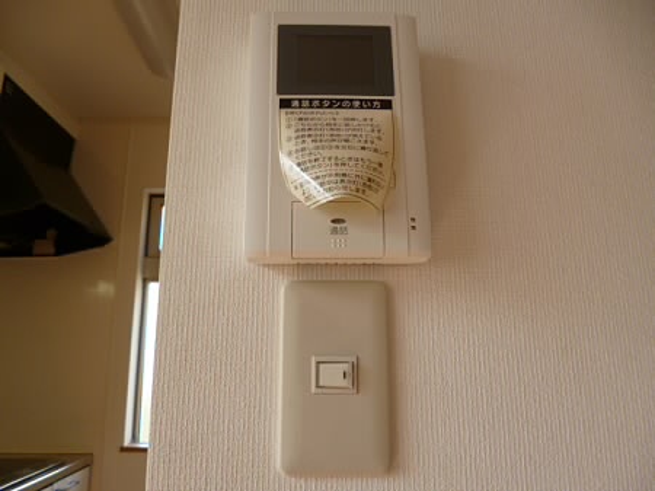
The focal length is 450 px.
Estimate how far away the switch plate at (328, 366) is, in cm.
28.7
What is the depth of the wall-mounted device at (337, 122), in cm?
30.9
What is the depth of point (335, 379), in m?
0.282
